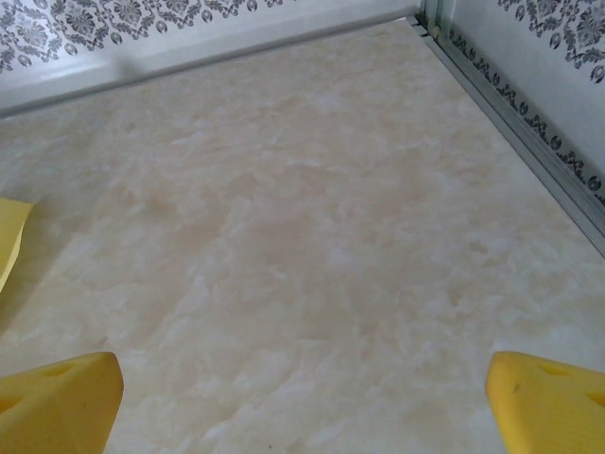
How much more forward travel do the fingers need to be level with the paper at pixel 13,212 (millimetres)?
Approximately 257 millimetres.
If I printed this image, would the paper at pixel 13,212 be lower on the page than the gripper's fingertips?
No.
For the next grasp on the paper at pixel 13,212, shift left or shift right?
Left for the paper at pixel 13,212.
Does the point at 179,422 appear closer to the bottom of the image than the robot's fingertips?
Yes.
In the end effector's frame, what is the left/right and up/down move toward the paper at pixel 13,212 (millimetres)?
You'd move 276 millimetres to the left and 64 millimetres down.
